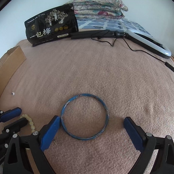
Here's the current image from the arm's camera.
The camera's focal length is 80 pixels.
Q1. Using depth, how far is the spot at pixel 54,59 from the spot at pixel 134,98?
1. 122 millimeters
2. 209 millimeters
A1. 2

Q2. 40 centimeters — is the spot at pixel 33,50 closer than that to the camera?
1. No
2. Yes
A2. 2

